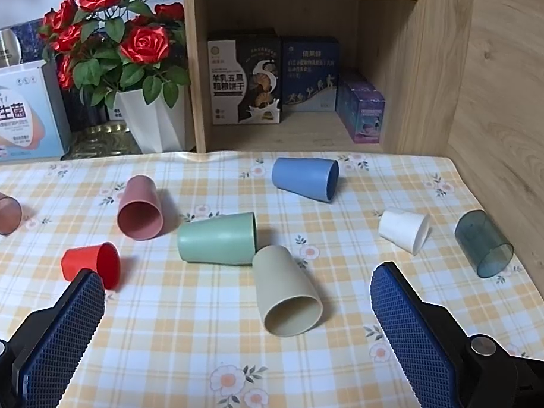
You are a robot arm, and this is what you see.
Ignoring the half of the frame that the white cup at 403,228 is in, which half remains to look at, right or left?
left
With the camera looking straight north, which compass direction, east or west, leads from the pink cup at 132,209 toward the white cup at 403,228?
east
Which side of the blue cup at 314,179 is the inner side, facing the pink cup at 132,209, in the image, right or left?
left
A vertical line sweeps across the photo from right to left. Which does it reach last, the blue cup at 314,179 or the green cup at 222,238?
the green cup
